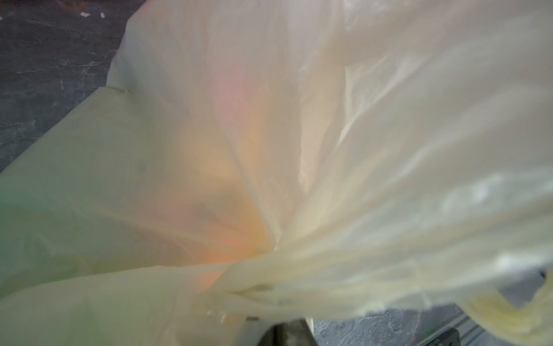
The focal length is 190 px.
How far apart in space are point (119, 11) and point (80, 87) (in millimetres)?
92

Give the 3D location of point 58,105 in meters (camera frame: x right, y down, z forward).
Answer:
(-0.203, -0.052, 0.179)

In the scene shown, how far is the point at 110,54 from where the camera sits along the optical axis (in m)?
0.203

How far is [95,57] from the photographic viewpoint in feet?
0.645

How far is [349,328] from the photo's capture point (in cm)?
30.4

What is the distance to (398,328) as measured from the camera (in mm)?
349

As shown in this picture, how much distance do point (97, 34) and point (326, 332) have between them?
1.475 ft

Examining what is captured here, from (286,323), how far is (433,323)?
53.2 cm

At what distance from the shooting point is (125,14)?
213 mm

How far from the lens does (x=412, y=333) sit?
364 mm

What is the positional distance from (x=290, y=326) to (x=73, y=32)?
0.978ft

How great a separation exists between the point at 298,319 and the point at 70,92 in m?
0.262

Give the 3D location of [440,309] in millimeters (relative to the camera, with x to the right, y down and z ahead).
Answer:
(354, 289, 414)

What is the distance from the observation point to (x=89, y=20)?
0.198m

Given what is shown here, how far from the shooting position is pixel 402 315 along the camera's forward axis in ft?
1.177

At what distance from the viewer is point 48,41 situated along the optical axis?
18.1 cm

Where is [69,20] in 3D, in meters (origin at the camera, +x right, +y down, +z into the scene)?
(-0.205, -0.134, 0.190)
